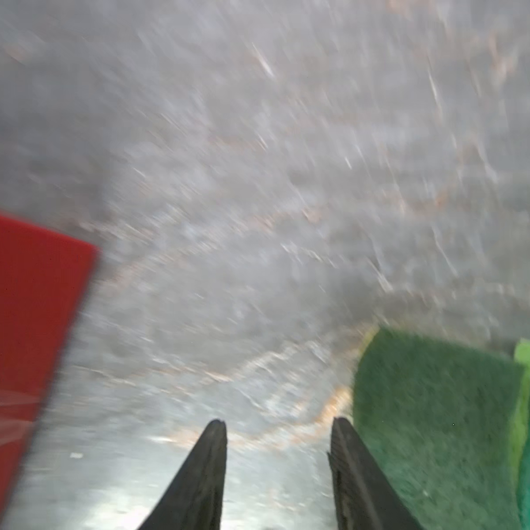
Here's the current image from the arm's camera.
How far into the scene is the dark green sponge at (435, 392), counting from the camera? (Unit: metres) Return JSON. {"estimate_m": 0.130}
Is my end effector aligned on the dark green sponge at (435, 392) inside 0.03 m? Return JSON. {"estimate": false}
